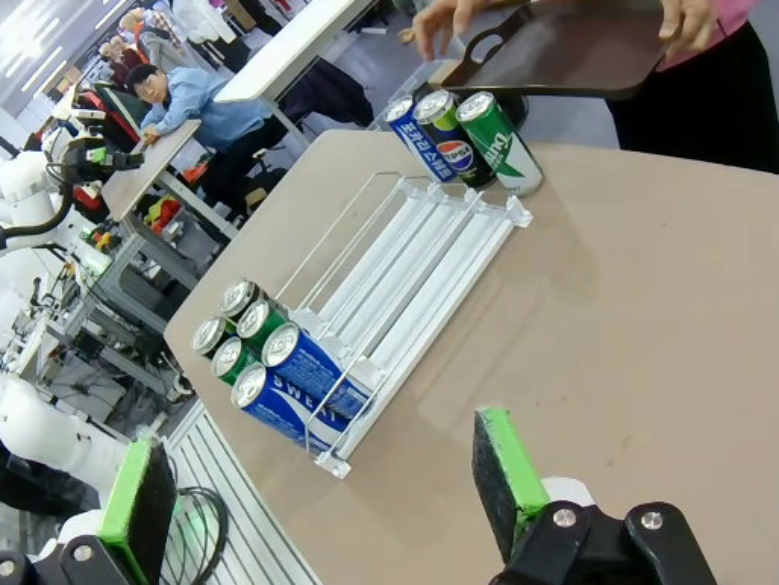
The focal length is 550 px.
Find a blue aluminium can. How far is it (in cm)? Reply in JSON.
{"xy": [399, 117], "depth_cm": 72.5}
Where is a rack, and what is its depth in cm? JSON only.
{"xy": [393, 276], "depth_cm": 72.9}
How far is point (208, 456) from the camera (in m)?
1.031
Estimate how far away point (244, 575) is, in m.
0.780
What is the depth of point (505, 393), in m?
0.517
